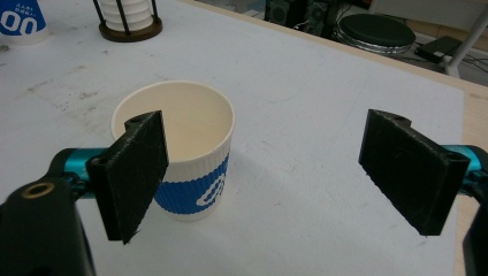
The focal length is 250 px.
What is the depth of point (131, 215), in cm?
7.6
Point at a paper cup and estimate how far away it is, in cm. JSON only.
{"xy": [196, 107], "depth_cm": 19.5}
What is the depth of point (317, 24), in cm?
162.6
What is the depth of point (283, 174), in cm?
24.1
